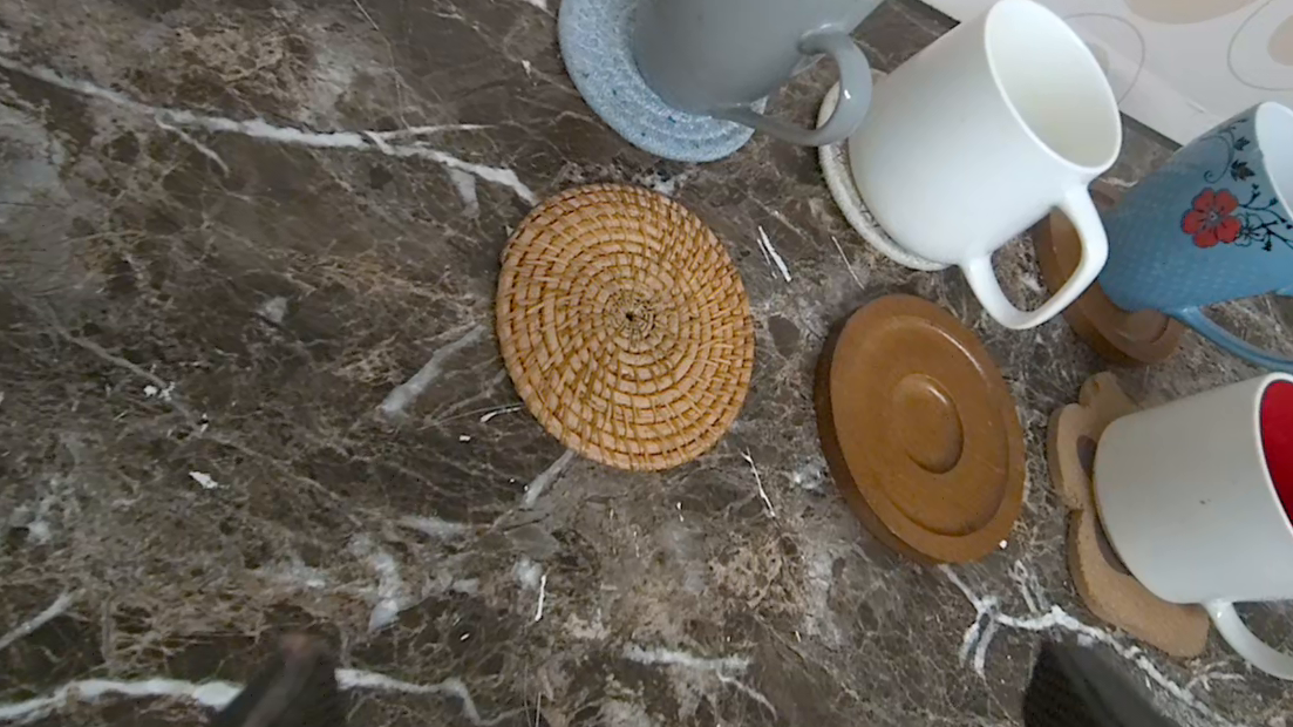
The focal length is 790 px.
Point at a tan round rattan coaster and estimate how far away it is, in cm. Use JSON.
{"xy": [620, 308], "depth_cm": 29.9}
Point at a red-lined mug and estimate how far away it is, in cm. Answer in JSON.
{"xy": [1238, 508], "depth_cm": 32.1}
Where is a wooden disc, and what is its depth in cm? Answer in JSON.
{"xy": [910, 391], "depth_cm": 35.2}
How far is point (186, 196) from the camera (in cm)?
24.7
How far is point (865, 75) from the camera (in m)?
0.276
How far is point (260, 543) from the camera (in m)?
0.222
